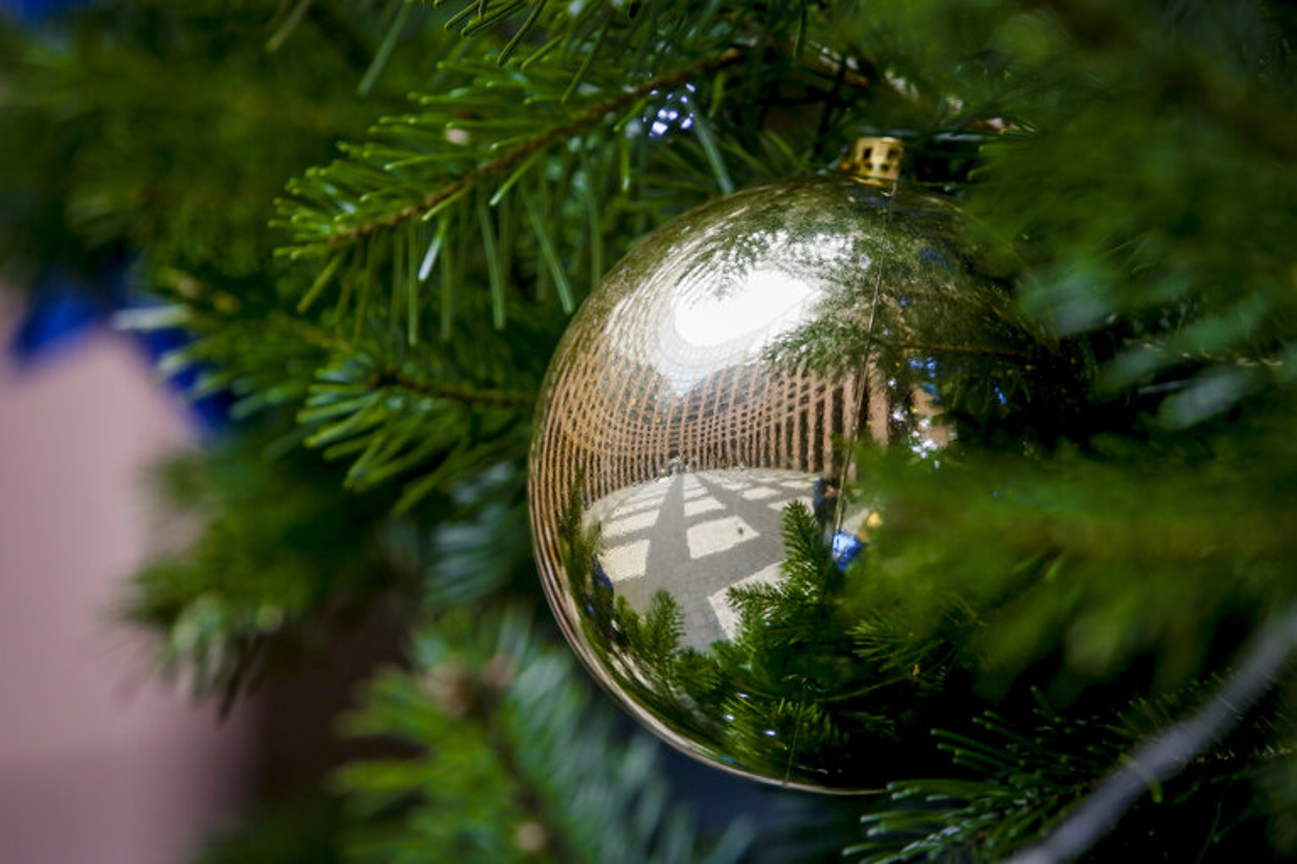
how far behind point (x=1258, y=237), depth-wise, is the gold christmas ornament @ (x=753, y=455)? The gold christmas ornament @ (x=753, y=455) sits 4.9 centimetres further back.
camera to the fir tree branch @ (x=535, y=147) distance pls Depth: 29.1 centimetres.
Tell me the distance between the camera and point (x=682, y=355). It's 23.9 centimetres away.
Point (x=814, y=430) — depth? 23.0 centimetres, roughly.
What distance is point (x=812, y=604) from the camera at? The camera is 23.3 centimetres from point (x=812, y=604).
The gold christmas ornament @ (x=753, y=455) is how far from the fir tree branch @ (x=535, y=147)? It's about 8.9 centimetres.
